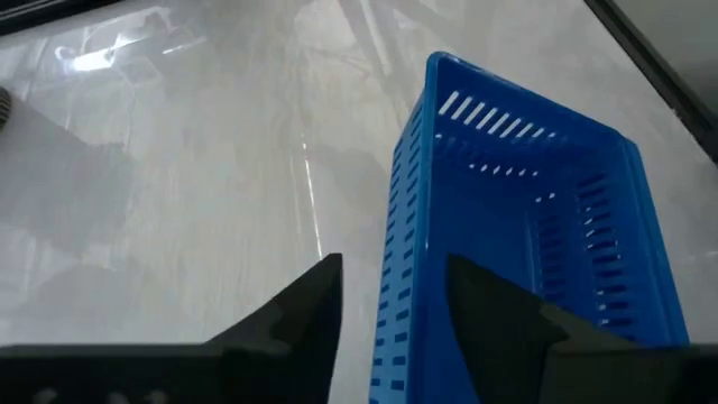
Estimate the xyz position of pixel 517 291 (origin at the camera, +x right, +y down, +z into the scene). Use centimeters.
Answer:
(3.4, 1.9, 7.8)

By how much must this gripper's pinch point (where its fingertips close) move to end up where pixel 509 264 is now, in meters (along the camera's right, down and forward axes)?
(0.073, 0.014, 0.095)

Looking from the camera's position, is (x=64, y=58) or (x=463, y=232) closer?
(x=463, y=232)

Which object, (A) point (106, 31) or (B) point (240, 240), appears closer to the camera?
(B) point (240, 240)

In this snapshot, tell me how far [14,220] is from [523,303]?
1.447ft

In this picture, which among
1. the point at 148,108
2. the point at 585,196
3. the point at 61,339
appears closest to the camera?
the point at 585,196

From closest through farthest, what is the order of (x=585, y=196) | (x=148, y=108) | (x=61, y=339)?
(x=585, y=196) < (x=61, y=339) < (x=148, y=108)

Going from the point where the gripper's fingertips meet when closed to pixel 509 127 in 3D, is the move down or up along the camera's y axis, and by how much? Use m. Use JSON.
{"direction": "up", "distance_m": 0.061}

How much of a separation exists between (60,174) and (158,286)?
0.188 meters

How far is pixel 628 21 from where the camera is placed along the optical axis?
0.318 metres

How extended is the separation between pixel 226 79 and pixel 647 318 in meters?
0.393

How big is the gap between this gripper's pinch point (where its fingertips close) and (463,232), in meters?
0.102

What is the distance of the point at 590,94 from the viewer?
0.296m

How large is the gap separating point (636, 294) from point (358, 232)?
171 mm

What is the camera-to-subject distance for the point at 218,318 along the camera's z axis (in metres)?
0.256

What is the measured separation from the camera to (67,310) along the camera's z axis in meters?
0.277

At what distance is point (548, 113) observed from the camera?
183 mm

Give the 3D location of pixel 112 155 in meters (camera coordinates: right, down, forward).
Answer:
(-0.246, -0.049, 0.354)

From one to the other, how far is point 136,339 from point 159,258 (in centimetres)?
6.2

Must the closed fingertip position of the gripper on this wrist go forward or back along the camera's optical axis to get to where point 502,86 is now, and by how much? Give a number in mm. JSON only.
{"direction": "forward", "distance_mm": 66}

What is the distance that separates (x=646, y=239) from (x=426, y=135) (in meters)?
0.108

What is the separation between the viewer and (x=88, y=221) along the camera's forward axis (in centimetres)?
32.0

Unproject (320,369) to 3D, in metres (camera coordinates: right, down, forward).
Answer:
(-0.009, 0.033, 0.074)

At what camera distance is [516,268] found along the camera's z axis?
0.672 ft

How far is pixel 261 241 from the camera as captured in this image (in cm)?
28.3

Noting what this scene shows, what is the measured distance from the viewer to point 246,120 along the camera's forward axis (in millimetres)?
349

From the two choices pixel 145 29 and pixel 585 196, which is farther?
pixel 145 29
